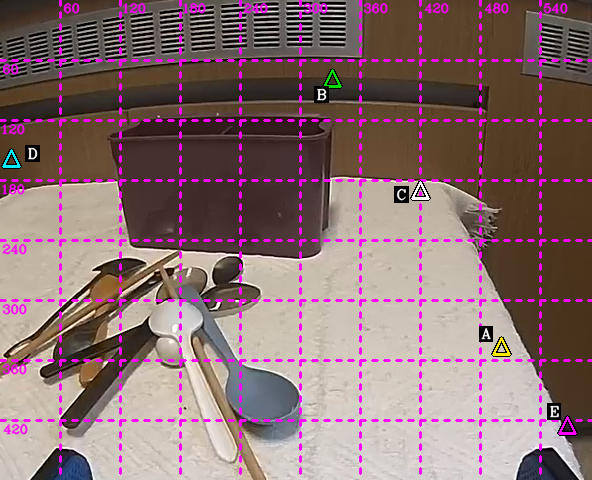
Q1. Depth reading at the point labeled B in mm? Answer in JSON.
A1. {"value_mm": 570}

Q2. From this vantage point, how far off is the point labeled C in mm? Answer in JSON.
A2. {"value_mm": 570}

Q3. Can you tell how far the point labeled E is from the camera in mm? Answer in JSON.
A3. {"value_mm": 772}

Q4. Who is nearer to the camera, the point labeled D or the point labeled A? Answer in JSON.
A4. {"value": "point labeled A"}

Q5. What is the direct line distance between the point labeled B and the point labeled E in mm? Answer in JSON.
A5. {"value_mm": 713}

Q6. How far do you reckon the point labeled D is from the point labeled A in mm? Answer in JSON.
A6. {"value_mm": 659}

